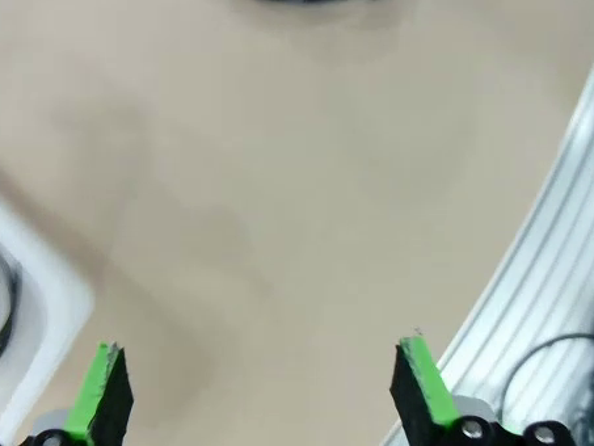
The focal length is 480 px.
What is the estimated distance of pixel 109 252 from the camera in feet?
1.205

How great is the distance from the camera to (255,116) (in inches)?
15.09

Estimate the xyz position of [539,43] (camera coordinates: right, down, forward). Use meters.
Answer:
(0.243, -0.176, 0.407)

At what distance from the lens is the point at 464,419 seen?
101 millimetres

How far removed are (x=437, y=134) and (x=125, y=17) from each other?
29.5 cm

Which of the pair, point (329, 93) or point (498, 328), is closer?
point (329, 93)

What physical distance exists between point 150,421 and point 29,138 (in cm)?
26.8

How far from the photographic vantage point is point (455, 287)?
0.385 m

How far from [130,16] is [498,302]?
51.0cm

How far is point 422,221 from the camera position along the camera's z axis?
387 millimetres

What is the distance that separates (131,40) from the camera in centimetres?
38.2

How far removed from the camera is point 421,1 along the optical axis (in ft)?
1.316

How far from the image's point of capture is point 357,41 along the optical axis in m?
0.394

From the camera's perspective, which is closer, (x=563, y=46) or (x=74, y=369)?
(x=74, y=369)

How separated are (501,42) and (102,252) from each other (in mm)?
407

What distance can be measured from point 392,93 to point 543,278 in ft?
1.079

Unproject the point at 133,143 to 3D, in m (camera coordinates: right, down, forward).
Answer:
(-0.135, -0.066, 0.375)

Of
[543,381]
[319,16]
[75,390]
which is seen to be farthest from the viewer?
[543,381]

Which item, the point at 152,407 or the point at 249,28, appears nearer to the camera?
the point at 152,407

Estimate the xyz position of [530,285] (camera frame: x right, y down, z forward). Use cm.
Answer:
(29.3, 7.6, 54.3)

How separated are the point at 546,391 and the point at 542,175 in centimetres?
31.2

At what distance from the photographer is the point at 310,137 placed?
0.385m

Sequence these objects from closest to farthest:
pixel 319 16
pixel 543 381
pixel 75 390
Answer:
1. pixel 75 390
2. pixel 319 16
3. pixel 543 381
